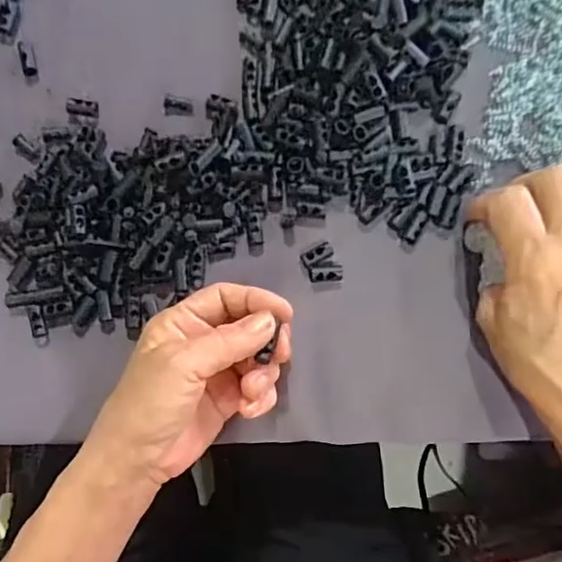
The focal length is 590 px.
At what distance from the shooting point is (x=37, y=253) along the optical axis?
34.0cm

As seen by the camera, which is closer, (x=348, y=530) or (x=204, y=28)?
(x=204, y=28)

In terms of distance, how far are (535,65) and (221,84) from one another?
0.600 ft

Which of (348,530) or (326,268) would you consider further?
(348,530)

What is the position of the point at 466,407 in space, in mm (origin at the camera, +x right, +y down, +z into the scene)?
(103, 74, 350)

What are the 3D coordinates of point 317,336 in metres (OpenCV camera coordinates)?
(0.019, 0.034, 0.353)

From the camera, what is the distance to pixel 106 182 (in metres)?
0.34

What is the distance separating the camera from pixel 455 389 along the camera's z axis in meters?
0.35

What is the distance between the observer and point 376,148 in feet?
1.21

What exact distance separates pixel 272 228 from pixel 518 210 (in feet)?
0.42

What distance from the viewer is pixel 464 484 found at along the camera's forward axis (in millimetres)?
849

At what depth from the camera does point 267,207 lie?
0.36 m

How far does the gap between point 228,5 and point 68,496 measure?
30.4 cm

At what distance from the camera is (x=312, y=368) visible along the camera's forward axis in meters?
0.35

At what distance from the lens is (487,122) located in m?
0.39

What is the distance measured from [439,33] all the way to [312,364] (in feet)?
0.67

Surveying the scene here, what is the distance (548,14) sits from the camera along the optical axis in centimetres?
40.0

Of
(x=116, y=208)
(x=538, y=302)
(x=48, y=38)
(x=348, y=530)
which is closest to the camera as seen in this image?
(x=538, y=302)

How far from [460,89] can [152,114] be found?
0.598 ft

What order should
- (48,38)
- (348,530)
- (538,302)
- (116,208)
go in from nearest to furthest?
1. (538,302)
2. (116,208)
3. (48,38)
4. (348,530)

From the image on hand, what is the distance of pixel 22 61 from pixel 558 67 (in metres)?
0.32

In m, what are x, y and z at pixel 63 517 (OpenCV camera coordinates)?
(-0.105, 0.114, 0.260)

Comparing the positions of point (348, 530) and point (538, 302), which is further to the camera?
point (348, 530)
